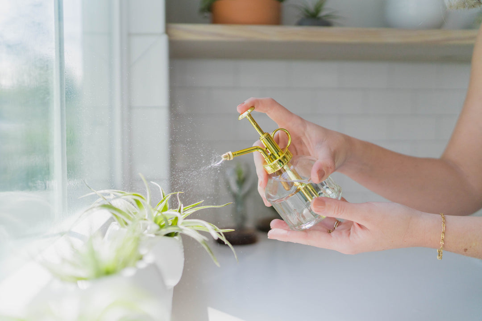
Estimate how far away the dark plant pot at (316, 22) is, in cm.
74.9
